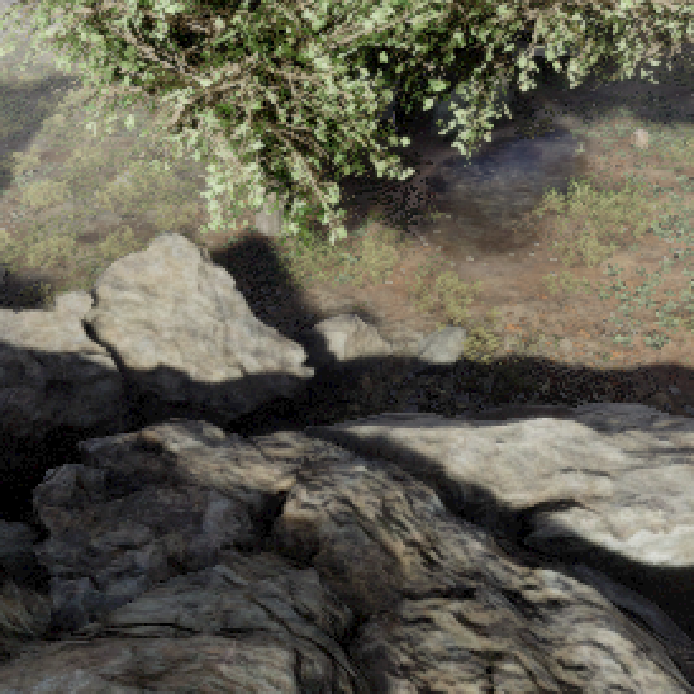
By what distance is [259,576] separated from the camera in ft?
17.8

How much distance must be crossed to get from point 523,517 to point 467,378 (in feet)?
14.7

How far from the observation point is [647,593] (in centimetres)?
818

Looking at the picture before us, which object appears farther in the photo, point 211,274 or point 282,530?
point 211,274

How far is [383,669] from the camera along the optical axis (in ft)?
16.1

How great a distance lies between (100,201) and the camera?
54.5 ft

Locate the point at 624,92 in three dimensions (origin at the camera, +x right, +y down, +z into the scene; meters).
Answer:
(5.99, -5.73, 18.42)

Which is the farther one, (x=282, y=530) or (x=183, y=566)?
(x=282, y=530)

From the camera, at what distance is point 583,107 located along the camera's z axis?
59.1 feet

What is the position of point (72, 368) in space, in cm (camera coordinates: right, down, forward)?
(-364, 26, 1038)

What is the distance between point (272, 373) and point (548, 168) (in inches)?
334

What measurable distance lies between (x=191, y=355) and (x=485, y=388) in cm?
424

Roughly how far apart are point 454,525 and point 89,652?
317cm

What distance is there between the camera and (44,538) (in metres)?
5.88

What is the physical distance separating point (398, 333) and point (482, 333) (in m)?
1.26

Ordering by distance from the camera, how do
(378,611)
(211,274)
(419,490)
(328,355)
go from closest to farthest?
(378,611) → (419,490) → (211,274) → (328,355)

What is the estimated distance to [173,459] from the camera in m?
6.99

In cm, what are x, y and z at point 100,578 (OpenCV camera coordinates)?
(-166, 150, 542)

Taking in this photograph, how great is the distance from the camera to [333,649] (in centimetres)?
454

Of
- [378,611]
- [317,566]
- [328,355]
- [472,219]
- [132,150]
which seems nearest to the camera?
[378,611]

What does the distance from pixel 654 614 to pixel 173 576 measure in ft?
12.5

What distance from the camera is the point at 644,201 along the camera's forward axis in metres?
14.8
